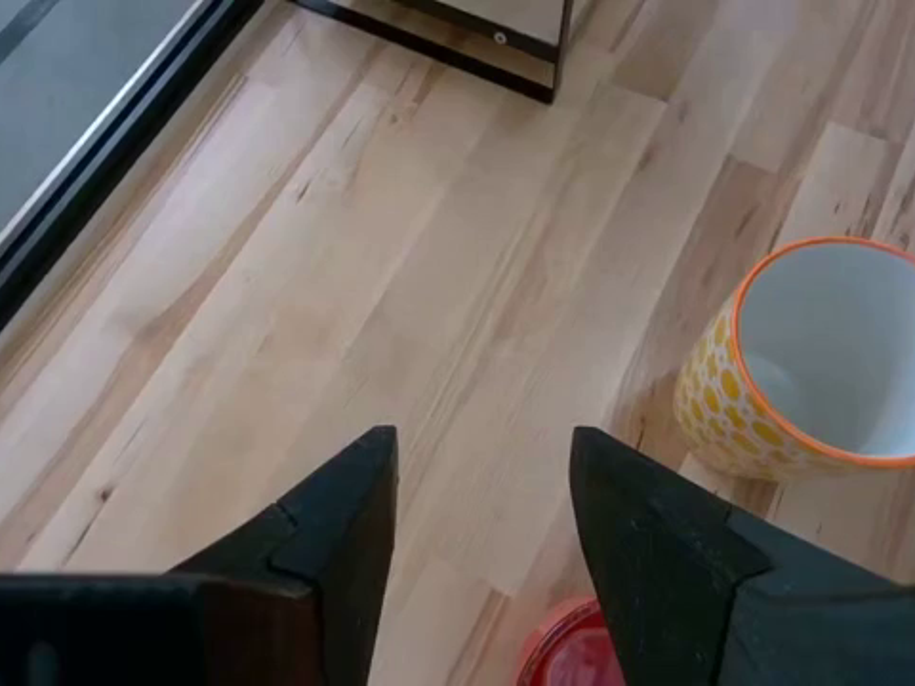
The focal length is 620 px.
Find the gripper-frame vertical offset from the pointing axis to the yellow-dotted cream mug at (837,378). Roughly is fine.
Down by 0.05 m.

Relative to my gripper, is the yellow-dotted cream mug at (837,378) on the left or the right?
Right.

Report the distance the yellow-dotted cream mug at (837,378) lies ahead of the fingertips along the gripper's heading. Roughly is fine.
Around 0.16 m.

